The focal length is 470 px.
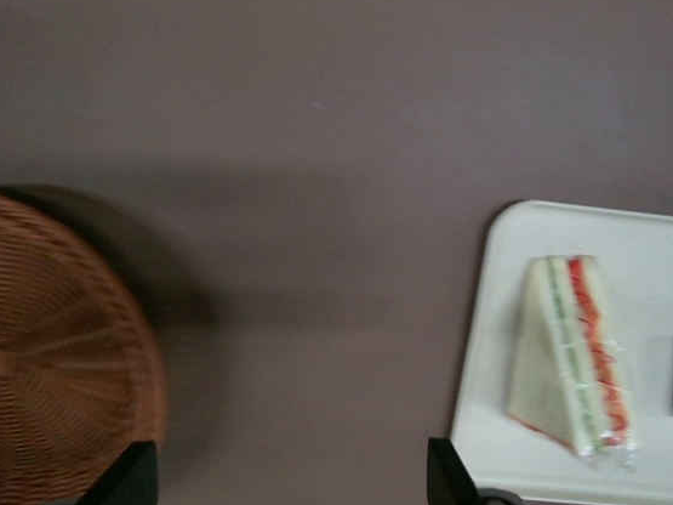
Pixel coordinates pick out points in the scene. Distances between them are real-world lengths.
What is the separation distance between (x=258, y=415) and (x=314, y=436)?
52 millimetres

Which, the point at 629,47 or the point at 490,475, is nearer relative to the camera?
the point at 629,47

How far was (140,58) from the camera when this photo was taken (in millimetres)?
350

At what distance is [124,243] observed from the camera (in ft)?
1.243

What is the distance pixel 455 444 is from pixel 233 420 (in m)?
0.196

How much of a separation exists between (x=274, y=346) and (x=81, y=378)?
0.159m

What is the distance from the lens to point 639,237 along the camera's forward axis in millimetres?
364

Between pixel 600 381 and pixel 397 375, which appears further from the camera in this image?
pixel 397 375

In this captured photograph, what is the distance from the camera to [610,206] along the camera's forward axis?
360mm

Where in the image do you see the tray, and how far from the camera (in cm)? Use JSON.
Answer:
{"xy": [645, 255], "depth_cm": 36.7}

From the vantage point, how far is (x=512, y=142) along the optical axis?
352 millimetres

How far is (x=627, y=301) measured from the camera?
0.375 m

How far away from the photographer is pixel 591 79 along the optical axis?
13.41 inches

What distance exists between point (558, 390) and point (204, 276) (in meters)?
0.292

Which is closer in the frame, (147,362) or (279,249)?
(147,362)

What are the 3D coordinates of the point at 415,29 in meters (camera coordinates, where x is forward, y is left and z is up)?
(0.338, -0.057, 0.160)

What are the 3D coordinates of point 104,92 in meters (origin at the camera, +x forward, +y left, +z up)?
(0.355, 0.171, 0.117)

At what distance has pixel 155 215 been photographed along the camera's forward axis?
374mm
